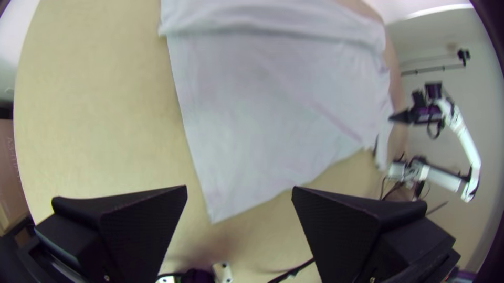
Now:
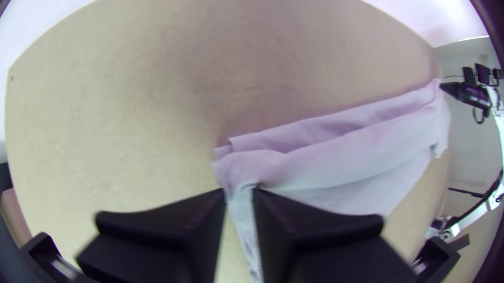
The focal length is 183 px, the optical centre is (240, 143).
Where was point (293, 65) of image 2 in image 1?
out of view
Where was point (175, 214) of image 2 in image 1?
on the gripper
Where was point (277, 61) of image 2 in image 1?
out of view
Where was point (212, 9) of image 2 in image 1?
out of view
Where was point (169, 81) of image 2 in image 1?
out of view
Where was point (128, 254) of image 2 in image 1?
on the gripper
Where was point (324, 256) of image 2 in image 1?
on the gripper
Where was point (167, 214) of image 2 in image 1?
on the gripper
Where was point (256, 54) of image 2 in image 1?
out of view
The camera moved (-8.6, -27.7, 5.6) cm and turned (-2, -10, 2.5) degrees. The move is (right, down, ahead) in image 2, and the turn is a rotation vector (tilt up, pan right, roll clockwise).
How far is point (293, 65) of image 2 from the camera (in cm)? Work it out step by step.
In image 1: out of view, so can't triangulate
Depth by eye ≈ 14.6 cm
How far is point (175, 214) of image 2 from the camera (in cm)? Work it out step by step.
In image 1: it moves with the camera, so can't triangulate
Depth by eye ≈ 5.5 cm
